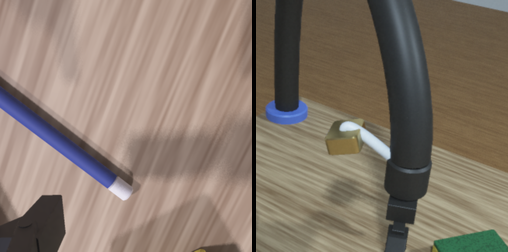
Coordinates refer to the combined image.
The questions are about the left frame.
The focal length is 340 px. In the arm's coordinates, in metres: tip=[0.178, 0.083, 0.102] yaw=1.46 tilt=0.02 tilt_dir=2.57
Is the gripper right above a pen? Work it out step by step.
Pen: at (40, 127)
Going straight down, the gripper lands at: (157, 170)
Gap right in the picture: about -0.061 m
Gap up in the picture: about 0.028 m
Picture right, in the arm's axes = (cos(yaw), sin(yaw)) = (cos(1.46), sin(1.46)) = (0.111, 0.994)
Picture up, in the arm's axes = (-sin(yaw), cos(yaw)) = (-0.994, 0.111)
Move = gap right * picture right + gap up * picture up = -0.061 * (0.111, 0.994) + 0.028 * (-0.994, 0.111) = (-0.035, -0.058) m
Goal = tip + move = (0.178, 0.083) + (-0.035, -0.058) = (0.143, 0.025) m
Length of the move = sqrt((-0.035)^2 + (-0.058)^2) = 0.068 m
Lined up (within 0.02 m)? 0.068 >= 0.02, so no
